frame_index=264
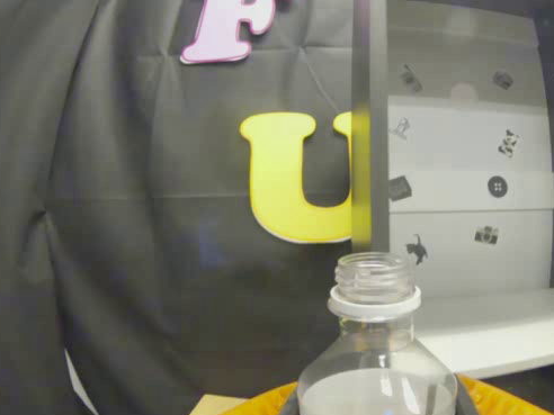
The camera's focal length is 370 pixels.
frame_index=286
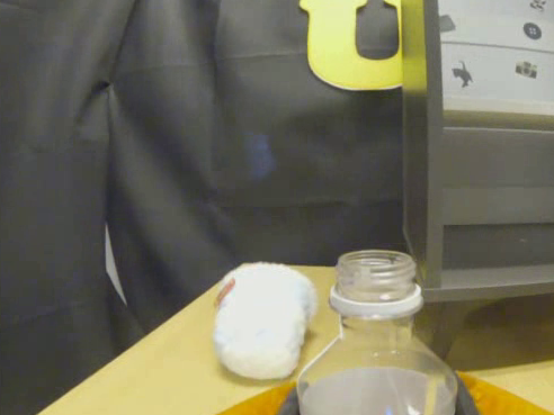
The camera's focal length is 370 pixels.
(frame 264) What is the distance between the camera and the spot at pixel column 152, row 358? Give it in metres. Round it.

About 0.79 m

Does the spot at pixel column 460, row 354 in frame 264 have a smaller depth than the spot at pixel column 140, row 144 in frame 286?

Yes

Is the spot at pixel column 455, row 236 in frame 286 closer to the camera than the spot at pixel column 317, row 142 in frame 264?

Yes

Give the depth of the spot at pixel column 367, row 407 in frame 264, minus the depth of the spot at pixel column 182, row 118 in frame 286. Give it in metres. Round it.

-0.76 m

